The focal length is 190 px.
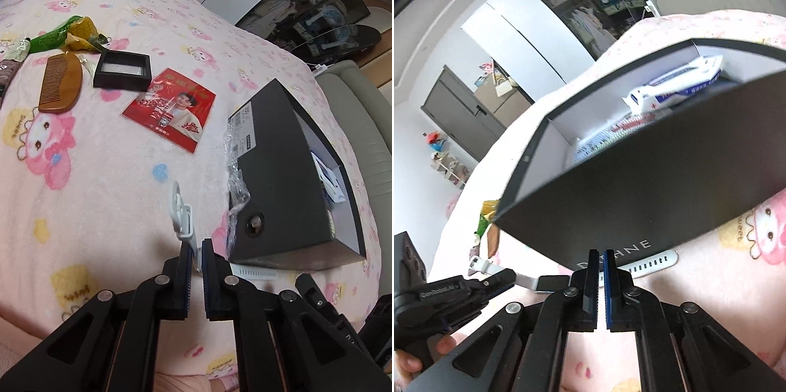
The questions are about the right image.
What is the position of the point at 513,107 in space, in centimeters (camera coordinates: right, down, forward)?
(-87.2, -101.8, 182.5)

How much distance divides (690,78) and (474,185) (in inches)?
35.48

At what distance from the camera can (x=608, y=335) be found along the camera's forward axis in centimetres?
11.4

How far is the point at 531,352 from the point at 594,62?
6.632ft

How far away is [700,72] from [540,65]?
192.3 cm

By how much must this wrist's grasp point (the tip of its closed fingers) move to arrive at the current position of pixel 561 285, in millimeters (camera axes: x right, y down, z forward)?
(-36, 40, 33)

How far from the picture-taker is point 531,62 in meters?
1.454

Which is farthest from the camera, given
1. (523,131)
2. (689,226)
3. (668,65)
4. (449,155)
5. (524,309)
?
(449,155)

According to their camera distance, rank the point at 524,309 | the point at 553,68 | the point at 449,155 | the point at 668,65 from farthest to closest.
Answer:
the point at 449,155 > the point at 553,68 > the point at 668,65 > the point at 524,309

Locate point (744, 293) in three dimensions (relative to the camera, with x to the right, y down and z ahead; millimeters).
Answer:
(99, 61, 75)

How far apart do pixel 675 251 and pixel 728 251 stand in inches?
1.61

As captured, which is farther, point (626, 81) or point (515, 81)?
point (515, 81)

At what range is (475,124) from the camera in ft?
7.416

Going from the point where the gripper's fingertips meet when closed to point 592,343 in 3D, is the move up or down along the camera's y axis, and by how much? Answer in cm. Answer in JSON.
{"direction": "down", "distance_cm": 7.5}

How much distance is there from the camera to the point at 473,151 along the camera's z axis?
100.73 inches

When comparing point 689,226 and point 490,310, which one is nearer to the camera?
point 689,226

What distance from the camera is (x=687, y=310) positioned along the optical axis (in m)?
0.056

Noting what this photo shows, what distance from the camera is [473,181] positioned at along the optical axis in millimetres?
869

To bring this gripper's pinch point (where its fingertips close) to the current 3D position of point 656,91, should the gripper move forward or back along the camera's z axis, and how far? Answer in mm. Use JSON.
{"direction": "forward", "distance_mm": 23}

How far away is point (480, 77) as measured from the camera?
164.7cm

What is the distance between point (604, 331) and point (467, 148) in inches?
128.15

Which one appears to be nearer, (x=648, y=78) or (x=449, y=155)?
(x=648, y=78)

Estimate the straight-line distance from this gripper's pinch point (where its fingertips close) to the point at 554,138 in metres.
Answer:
0.191

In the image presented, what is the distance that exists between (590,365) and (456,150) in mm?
3225

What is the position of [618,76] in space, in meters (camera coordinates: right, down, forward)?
(0.036, -0.167, 0.217)

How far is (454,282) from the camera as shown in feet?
0.413

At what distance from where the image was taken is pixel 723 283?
3.51 inches
